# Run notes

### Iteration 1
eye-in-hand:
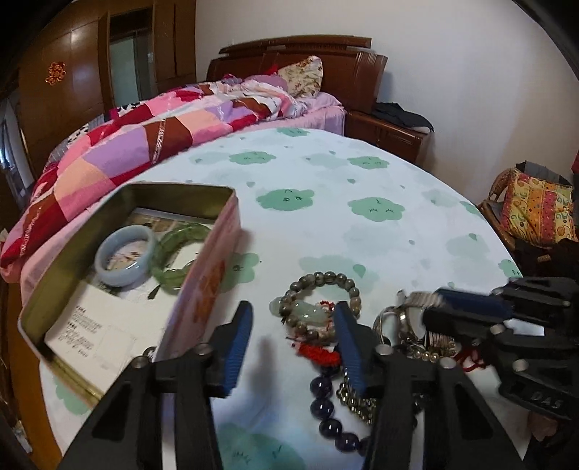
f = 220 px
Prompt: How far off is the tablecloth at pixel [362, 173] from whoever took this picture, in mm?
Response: 297 millimetres.

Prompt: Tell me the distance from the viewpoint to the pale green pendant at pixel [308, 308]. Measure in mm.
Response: 153 millimetres.


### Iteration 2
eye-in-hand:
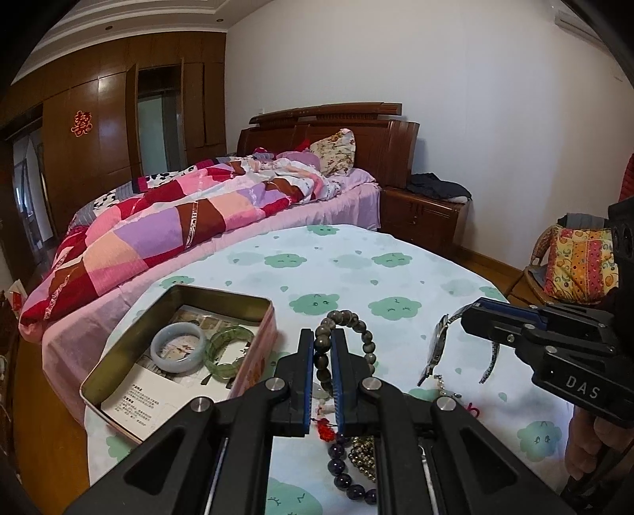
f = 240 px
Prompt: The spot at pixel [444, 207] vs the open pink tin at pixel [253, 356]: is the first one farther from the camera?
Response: Yep.

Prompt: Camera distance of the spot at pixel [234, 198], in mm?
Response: 977 millimetres.

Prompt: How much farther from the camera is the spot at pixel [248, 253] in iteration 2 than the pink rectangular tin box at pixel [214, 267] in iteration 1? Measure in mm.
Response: 278 millimetres.

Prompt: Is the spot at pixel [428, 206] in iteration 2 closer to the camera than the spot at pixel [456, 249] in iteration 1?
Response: Nope.

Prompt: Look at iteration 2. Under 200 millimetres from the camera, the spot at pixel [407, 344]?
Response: Nope.

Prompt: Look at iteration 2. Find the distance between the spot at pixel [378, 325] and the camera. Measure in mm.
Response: 287 millimetres.

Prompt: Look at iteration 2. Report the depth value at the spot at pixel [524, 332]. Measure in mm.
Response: 96 millimetres.

